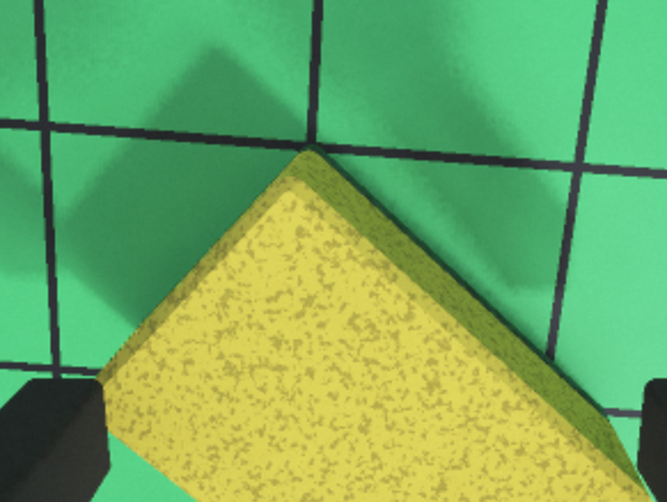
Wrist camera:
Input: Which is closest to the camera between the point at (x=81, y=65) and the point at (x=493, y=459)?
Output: point at (x=493, y=459)
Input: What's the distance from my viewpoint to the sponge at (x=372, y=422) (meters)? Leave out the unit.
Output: 0.130
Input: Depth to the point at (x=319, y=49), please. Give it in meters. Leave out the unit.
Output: 0.145
